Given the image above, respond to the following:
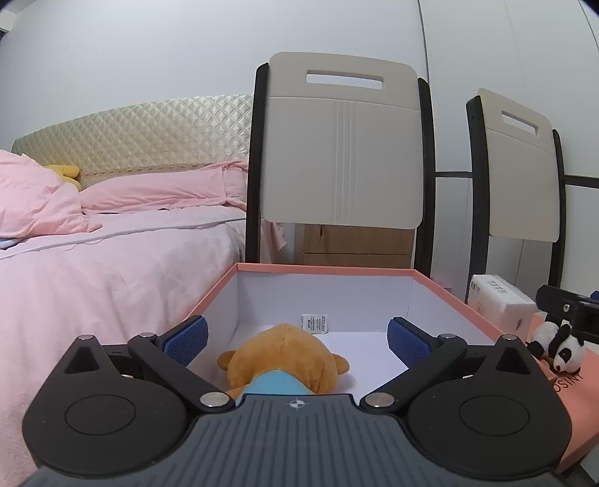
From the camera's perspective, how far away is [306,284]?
45.2 centimetres

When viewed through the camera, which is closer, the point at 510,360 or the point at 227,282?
the point at 510,360

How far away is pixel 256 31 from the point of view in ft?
3.635

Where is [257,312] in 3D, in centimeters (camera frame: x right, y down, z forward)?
(-6.7, 10.2, 46.3)

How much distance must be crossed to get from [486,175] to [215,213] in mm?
565

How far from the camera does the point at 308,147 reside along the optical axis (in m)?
0.465

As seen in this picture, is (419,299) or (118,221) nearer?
(419,299)

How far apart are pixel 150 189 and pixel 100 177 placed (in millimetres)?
605

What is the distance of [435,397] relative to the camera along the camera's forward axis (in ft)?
0.185

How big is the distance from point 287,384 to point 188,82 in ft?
4.678

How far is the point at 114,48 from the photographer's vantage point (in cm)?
104.5

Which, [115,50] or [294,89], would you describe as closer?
[294,89]

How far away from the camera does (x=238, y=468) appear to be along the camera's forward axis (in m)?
0.039

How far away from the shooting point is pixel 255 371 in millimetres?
249

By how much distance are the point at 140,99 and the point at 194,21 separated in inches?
21.08

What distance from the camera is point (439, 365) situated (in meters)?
0.073

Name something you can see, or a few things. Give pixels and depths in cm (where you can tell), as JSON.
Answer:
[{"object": "orange plush bear", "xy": [285, 360], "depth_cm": 25.2}, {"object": "open pink box", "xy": [322, 271], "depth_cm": 44.7}, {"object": "pink box lid", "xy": [573, 397]}, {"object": "small panda plush", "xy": [558, 347]}]

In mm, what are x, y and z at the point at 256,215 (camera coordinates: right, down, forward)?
(-70, -62, 477)
